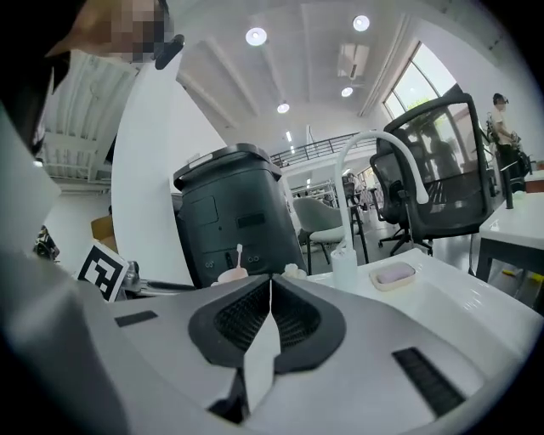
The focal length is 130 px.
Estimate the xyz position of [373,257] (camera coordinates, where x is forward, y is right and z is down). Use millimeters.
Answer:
(1161, 1119, 458)

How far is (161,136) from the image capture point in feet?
1.583

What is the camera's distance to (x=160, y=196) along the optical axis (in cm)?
47.1

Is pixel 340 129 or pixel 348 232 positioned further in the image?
pixel 340 129

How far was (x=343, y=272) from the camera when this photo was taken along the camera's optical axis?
0.773 feet

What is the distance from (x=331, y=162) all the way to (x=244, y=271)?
6272 millimetres

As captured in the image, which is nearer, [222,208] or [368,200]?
[222,208]

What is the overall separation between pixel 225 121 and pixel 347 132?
5.839m

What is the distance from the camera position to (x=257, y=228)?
51.4cm

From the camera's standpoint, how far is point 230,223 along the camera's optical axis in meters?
0.522

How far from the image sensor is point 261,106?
185.84 inches

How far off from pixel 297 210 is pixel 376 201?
0.966 metres

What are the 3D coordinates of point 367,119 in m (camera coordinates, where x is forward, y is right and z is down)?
(4.336, 4.485, -4.489)

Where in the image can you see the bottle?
(294, 271)

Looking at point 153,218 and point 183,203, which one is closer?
point 153,218

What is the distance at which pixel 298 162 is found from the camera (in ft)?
18.386

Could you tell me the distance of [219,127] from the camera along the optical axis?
5319mm

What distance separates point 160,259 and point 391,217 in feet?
5.394
